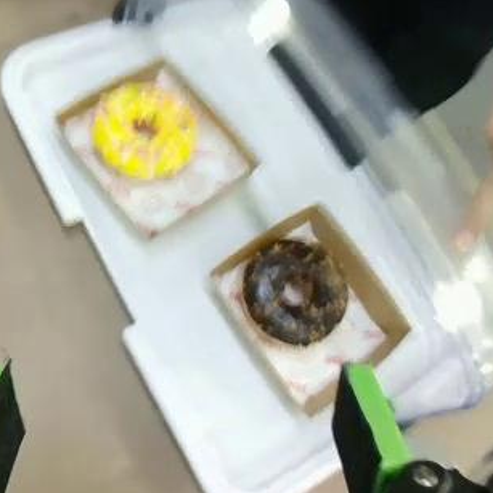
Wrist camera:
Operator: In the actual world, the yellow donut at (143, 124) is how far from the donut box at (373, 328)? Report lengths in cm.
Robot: About 27.5cm
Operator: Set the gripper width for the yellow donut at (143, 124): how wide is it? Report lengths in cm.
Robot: About 9.1cm
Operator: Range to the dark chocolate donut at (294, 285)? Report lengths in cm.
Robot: About 46.9cm
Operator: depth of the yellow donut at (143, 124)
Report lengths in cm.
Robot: About 50.6cm
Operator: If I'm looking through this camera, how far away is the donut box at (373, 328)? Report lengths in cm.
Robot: About 49.5cm
